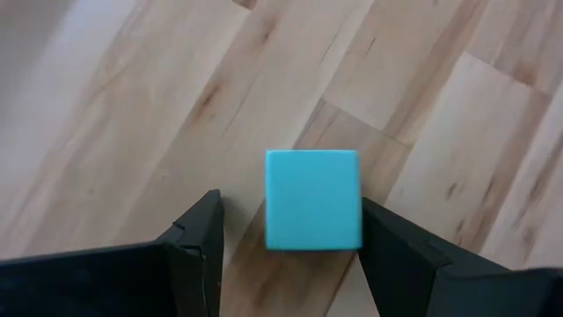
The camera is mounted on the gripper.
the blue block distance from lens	3.3 inches.
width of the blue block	1.1 inches.
